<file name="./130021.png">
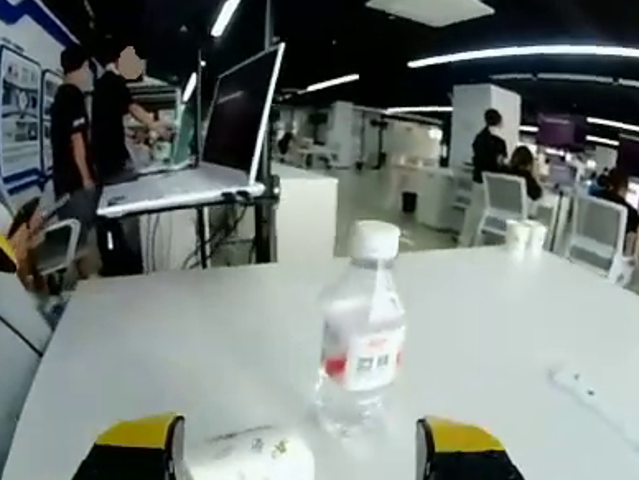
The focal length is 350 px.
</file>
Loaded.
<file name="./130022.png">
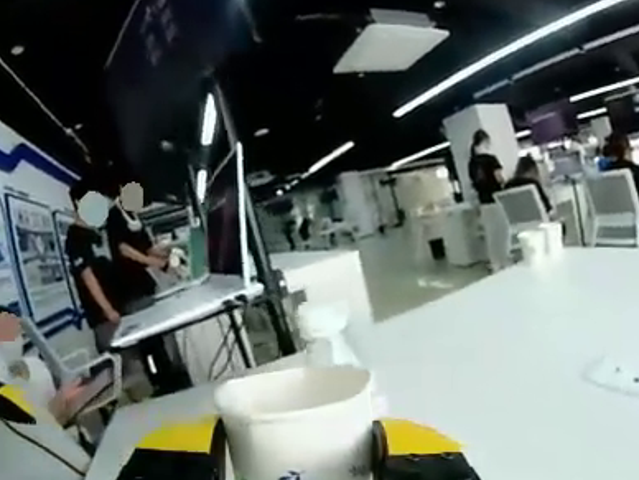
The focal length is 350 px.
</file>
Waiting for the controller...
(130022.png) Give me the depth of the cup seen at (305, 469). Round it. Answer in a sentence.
It's 3 inches away.
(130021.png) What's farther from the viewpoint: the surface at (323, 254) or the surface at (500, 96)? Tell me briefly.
the surface at (500, 96)
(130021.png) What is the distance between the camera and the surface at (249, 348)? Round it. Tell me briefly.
Estimated at 15 inches.
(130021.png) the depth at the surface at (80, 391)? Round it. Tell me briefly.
10 inches, roughly.
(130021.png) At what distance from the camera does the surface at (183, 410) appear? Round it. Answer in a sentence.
I'd say 11 inches.
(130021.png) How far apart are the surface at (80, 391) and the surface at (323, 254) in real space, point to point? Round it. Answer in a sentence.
I'd say 77 inches.
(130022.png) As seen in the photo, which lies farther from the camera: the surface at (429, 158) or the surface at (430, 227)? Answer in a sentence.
My answer is the surface at (429, 158).
